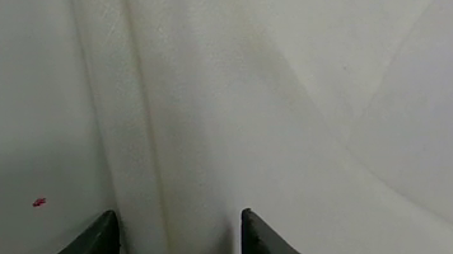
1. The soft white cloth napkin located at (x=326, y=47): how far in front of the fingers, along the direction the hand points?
8 centimeters
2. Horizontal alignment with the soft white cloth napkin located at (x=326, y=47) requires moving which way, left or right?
right
